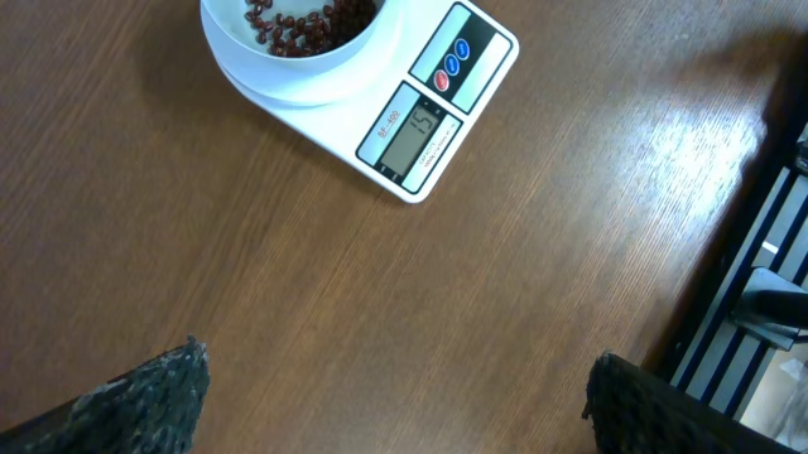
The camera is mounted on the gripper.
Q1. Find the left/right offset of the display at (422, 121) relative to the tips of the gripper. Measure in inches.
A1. right 0.5 inches

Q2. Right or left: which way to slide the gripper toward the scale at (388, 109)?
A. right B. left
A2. B

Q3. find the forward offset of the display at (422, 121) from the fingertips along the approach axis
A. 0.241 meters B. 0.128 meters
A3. A

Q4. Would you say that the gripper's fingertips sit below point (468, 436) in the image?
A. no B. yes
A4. A

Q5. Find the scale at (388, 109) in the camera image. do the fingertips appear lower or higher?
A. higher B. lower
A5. B

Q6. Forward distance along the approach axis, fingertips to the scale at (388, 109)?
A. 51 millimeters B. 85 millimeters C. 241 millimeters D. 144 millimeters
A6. C

